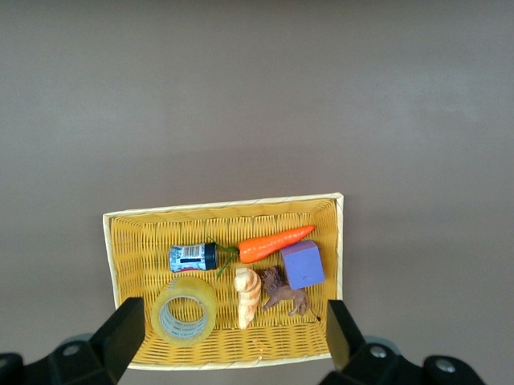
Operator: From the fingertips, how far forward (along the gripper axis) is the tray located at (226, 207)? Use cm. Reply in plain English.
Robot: Only counting the approach direction, the tray located at (226, 207) is forward of the fingertip plane by 34.1 centimetres.
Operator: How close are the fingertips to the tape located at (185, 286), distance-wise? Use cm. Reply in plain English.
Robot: Right now, the tape located at (185, 286) is 39.9 centimetres from the gripper tips.
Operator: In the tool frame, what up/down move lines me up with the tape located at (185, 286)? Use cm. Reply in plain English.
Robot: In the gripper's own frame, the vertical correction needed to align with the tape located at (185, 286) is 14.2 centimetres down.
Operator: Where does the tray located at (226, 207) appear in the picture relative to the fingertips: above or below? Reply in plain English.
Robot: The tray located at (226, 207) appears above the fingertips in the picture.
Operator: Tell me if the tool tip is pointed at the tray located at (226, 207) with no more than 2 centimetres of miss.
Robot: nope
